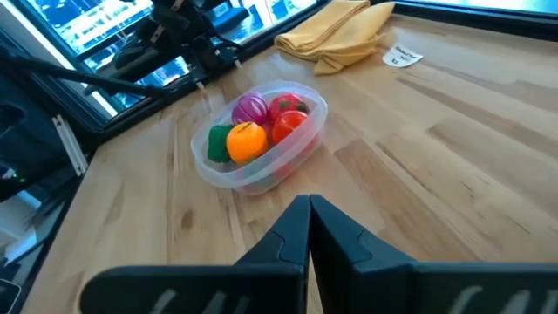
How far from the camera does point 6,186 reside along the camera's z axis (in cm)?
68.0

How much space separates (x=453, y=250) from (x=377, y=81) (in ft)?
0.88

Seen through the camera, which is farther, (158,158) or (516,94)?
(158,158)

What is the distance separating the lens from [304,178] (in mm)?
337

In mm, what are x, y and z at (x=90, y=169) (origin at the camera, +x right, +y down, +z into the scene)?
(-428, 26, 620)

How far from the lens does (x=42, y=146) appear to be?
28.63 inches

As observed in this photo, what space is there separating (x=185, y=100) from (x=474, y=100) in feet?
1.93

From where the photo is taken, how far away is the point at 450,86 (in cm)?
35.0

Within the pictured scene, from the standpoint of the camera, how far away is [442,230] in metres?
0.24

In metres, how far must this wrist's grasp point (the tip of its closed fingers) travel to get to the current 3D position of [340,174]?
0.22

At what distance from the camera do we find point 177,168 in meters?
0.46

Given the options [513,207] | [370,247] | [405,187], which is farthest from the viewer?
[405,187]

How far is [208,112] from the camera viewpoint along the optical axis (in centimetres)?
57.6

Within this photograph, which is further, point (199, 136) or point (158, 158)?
point (158, 158)

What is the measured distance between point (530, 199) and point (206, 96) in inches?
23.33

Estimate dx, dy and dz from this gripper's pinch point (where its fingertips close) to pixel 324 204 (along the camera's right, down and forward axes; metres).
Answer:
(0.003, -0.003, -0.014)

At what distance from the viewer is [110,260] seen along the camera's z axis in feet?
1.22

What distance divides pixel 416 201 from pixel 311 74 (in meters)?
0.32

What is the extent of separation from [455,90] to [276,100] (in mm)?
222

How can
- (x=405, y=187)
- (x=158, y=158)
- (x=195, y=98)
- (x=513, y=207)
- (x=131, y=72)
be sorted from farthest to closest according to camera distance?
(x=131, y=72), (x=195, y=98), (x=158, y=158), (x=405, y=187), (x=513, y=207)

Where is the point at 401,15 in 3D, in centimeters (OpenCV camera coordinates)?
(22.8, -27.3, 53.7)

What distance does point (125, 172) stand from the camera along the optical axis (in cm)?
53.8

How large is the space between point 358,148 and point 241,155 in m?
0.14

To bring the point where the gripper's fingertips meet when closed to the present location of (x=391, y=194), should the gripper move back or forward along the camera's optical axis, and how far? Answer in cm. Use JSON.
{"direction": "forward", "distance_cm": 17.0}

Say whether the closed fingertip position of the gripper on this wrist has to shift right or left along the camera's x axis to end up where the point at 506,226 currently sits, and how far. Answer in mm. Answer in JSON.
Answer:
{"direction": "right", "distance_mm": 165}

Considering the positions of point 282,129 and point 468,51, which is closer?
point 282,129

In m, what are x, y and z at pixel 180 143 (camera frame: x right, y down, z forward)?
(-0.193, -0.027, 0.529)
